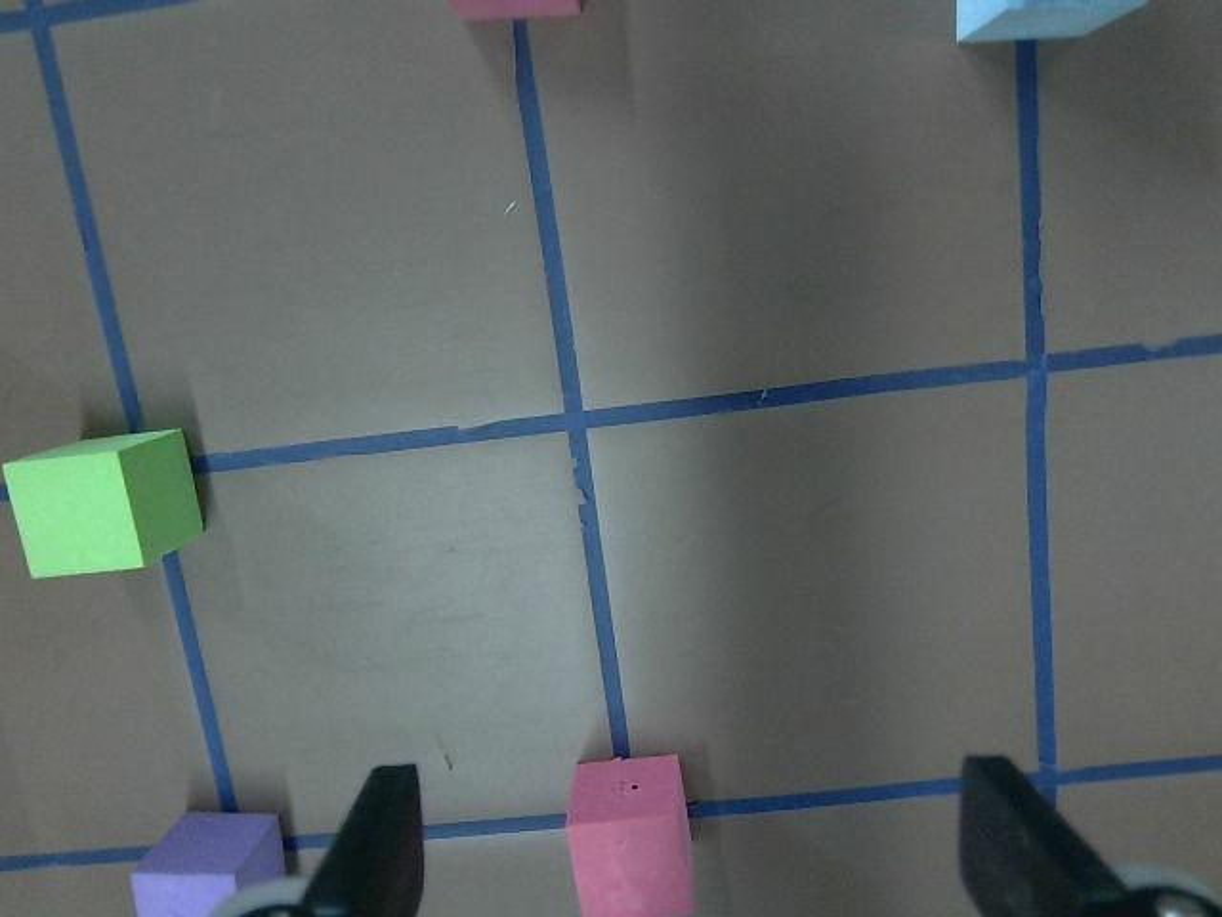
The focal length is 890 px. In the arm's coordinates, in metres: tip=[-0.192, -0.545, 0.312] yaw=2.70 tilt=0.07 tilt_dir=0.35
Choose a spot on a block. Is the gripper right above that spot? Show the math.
Block: at (100, 505)
Where the gripper would land: (670, 473)
Error right in the picture ~ -0.279 m
Error up in the picture ~ -0.001 m
Picture right, in the arm's axes = (cos(yaw), sin(yaw)) = (cos(2.70), sin(2.70)) = (-0.904, 0.427)
Picture up, in the arm's axes = (-sin(yaw), cos(yaw)) = (-0.427, -0.904)
Move = error right * picture right + error up * picture up = -0.279 * (-0.904, 0.427) + (-0.001) * (-0.427, -0.904) = (0.253, -0.118) m
Target = tip + move = (-0.192, -0.545) + (0.253, -0.118) = (0.061, -0.663) m
Distance to move = sqrt(0.253**2 + (-0.118)**2) = 0.279 m
Lined up (within 0.02 m)? 0.279 >= 0.02, so no
